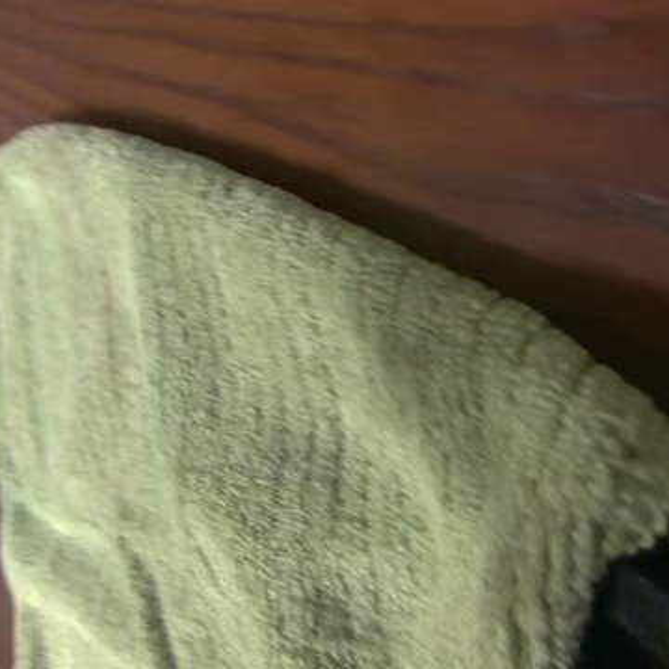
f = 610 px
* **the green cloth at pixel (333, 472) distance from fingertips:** 3.9 cm.
